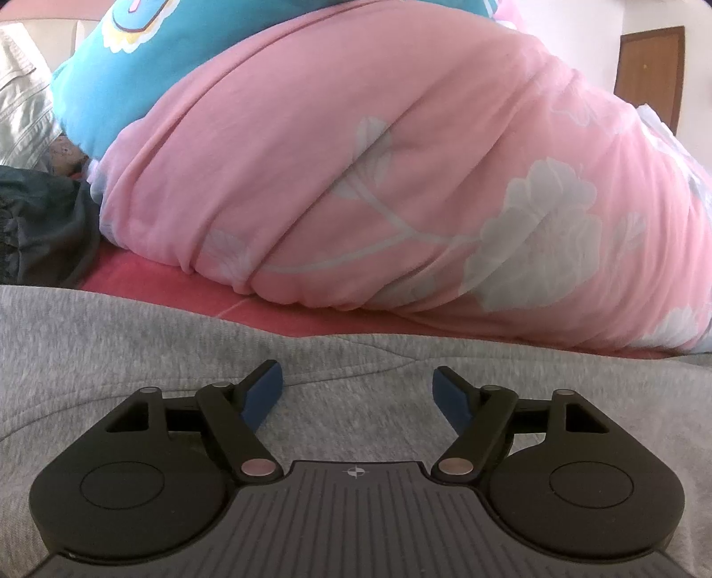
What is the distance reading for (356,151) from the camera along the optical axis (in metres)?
0.13

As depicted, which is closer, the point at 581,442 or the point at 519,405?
the point at 581,442

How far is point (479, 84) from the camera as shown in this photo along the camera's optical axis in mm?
133

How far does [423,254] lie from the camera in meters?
0.15

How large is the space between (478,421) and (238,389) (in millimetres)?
76

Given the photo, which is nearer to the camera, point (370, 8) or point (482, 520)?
point (482, 520)

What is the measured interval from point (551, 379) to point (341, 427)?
0.13m

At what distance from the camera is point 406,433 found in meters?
0.14

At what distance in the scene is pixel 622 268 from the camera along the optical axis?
0.17m

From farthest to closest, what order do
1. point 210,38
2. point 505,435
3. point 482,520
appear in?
point 210,38, point 505,435, point 482,520

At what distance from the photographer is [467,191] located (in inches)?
5.57

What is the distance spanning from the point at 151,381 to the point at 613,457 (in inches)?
6.06

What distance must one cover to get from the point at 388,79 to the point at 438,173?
4.9 cm

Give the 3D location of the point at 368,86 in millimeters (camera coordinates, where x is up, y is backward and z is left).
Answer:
(90, -126, -5)

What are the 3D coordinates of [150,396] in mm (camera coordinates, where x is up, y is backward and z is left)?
(-32, -84, 64)

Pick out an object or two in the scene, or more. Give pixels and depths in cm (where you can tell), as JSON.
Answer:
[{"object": "heather-grey knit garment", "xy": [134, 351], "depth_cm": 11.4}, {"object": "red bed sheet", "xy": [187, 291]}, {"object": "brown wooden door", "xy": [650, 76]}]

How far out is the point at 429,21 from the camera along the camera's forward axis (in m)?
0.13

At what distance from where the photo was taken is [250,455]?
0.215 ft
